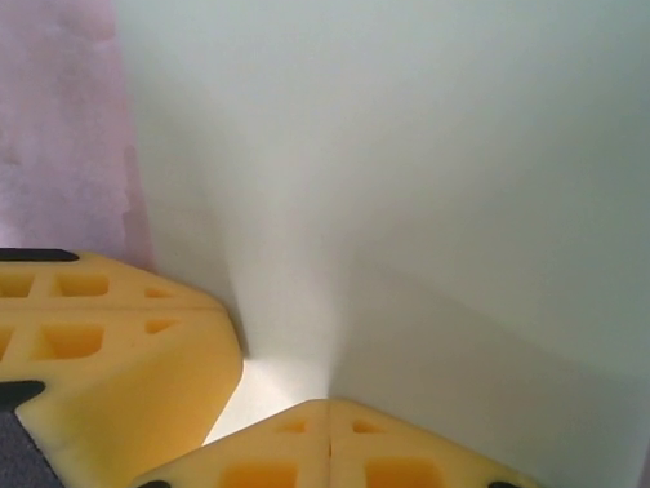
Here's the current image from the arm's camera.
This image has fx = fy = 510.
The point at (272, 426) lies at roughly 0.079 metres from the camera.
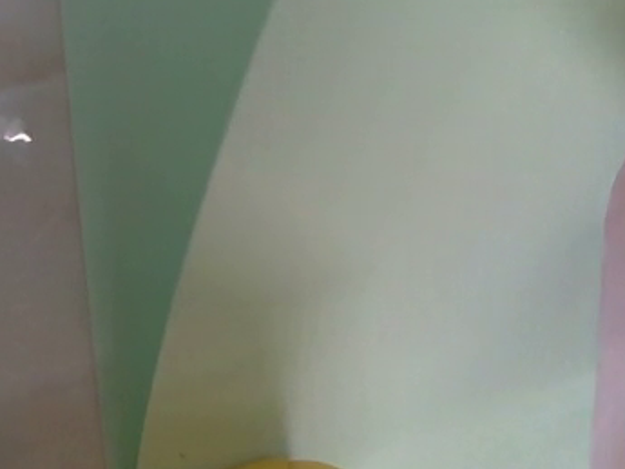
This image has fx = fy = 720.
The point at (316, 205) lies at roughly 0.083 metres from the camera.
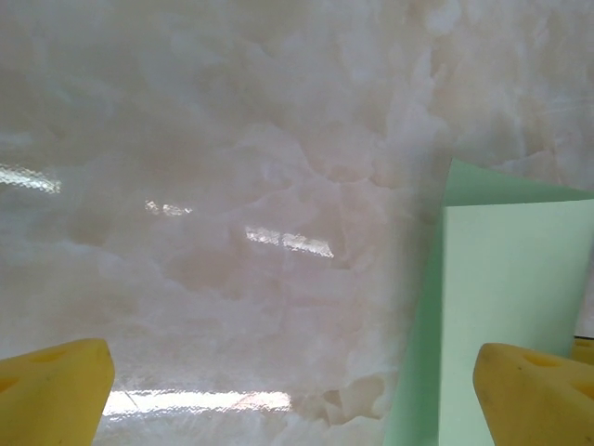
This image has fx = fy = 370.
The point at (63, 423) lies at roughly 0.077 metres from the camera.
